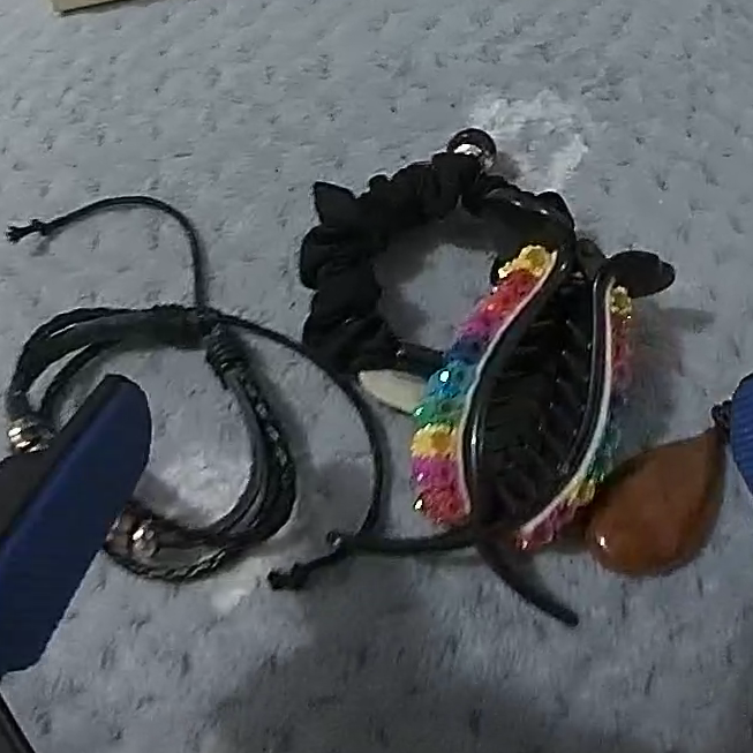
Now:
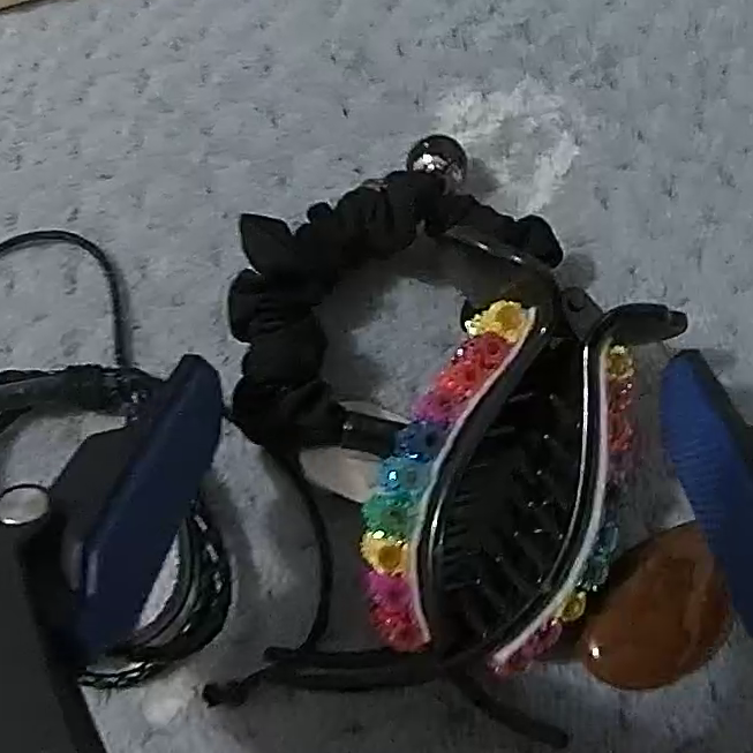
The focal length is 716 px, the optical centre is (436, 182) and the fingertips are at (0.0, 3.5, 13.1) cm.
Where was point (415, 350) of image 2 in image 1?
[452, 299]
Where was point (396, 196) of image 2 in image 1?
[442, 171]
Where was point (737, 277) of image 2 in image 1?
[718, 251]
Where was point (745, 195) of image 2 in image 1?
[725, 189]
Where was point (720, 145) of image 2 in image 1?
[705, 149]
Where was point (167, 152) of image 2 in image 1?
[239, 136]
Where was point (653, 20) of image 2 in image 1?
[652, 46]
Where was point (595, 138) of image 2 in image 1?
[601, 140]
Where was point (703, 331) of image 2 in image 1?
[690, 293]
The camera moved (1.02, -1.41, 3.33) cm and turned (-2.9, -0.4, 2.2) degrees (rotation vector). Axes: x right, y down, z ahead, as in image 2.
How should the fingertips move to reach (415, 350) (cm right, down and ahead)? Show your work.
Same point in image 1: (452, 299)
Lens distortion: small
With the camera's turn undone = (452, 299) rotated by (2.9, 0.4, -2.2) degrees = (461, 261)
Shift in y = 261 - 350 = -89 px
Pixels from centre = 261 - 182 = 79 px
Depth = (focal length × move down - pixels from centre × move ahead) / shift = (716 × (-1.41) - 79 × 3.33) / (-89) = (-1009.56 - 263.07) / (-89) = -1272.63 / (-89) = 14.3 cm
Right of the camera = (x - centre x) × depth / focal length = (415 - 436) × 14.3 / 716 = -0.4 cm
Down from the camera = (y - centre y) × depth / focal length = (350 - 182) × 14.3 / 716 = 3.4 cm
Offset = (right, down, depth) - fingertips = (-0.4, 3.4, 14.3) - (0.0, 3.5, 13.1) = (-0.4, -0.1, 1.2) cm
Between the fingers? maybe
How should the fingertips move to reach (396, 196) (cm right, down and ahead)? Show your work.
Same point in image 1: (442, 171)
Lens distortion: small
With the camera's turn undone = (442, 171) rotated by (2.9, 0.4, -2.2) degrees = (446, 134)
Shift in y = 134 - 196 = -62 px
Pixels from centre = 134 - 182 = -48 px
Depth = (focal length × move down - pixels from centre × move ahead) / shift = (716 × (-1.41) - (-48) × 3.33) / (-62) = (-1009.56 - (-159.84)) / (-62) = -849.72 / (-62) = 13.7 cm
Right of the camera = (x - centre x) × depth / focal length = (396 - 436) × 13.7 / 716 = -0.8 cm
Down from the camera = (y - centre y) × depth / focal length = (196 - 182) × 13.7 / 716 = 0.3 cm
Offset = (right, down, depth) - fingertips = (-0.8, 0.3, 13.7) - (0.0, 3.5, 13.1) = (-0.8, -3.2, 0.6) cm
Between the fingers? no
